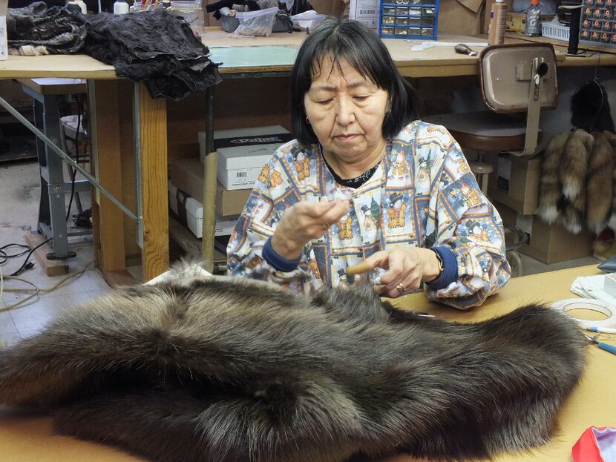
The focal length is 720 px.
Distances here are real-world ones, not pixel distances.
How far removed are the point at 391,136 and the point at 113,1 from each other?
3.07 metres

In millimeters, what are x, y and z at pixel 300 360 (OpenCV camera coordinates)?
(-9, 156, 873)

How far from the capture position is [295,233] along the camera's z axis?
1279mm

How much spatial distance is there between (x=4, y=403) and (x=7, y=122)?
17.2 feet

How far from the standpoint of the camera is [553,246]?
364 cm

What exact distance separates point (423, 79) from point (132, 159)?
5.46 ft

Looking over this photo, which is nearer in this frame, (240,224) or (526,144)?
(240,224)

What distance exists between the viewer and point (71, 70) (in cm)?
230

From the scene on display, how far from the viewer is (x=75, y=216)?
426 centimetres

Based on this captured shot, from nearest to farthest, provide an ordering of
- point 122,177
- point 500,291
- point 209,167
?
point 500,291, point 209,167, point 122,177

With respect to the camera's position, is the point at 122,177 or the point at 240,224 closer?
the point at 240,224

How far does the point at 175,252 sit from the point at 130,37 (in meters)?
1.17

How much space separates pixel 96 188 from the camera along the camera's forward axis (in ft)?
11.0

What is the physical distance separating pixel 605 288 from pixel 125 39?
5.98ft

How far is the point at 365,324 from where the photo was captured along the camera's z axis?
101cm

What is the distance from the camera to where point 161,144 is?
8.64 ft

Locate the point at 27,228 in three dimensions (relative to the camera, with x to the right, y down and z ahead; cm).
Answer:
(-159, -1, 408)

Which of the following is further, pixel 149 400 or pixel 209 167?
pixel 209 167

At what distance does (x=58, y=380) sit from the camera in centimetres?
88

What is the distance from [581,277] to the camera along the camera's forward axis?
1385mm

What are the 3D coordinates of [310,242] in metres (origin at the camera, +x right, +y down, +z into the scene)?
(0.01, 0.03, 1.57)

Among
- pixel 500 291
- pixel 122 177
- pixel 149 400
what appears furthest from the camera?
pixel 122 177

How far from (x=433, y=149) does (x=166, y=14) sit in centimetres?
156
